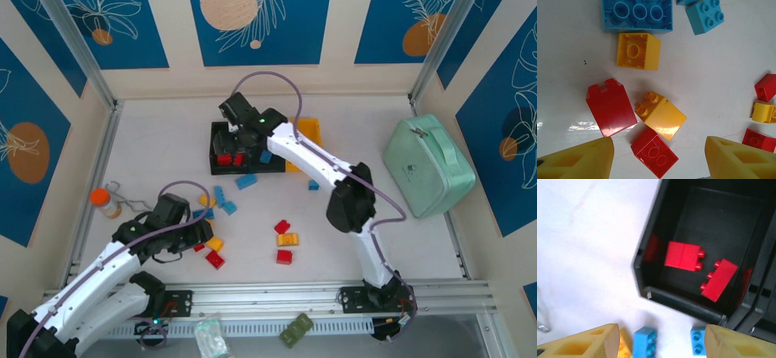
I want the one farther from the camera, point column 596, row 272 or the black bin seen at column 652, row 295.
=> point column 596, row 272
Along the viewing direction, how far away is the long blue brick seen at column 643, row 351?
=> approx. 22.0 centimeters
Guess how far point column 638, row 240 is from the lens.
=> approx. 26.7 centimeters
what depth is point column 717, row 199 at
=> approx. 22.9 centimeters
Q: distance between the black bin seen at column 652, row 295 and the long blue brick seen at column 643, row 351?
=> approx. 7.6 centimeters
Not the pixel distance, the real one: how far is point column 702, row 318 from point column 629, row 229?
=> approx. 17.3 centimeters
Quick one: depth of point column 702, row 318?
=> approx. 19.7 centimeters
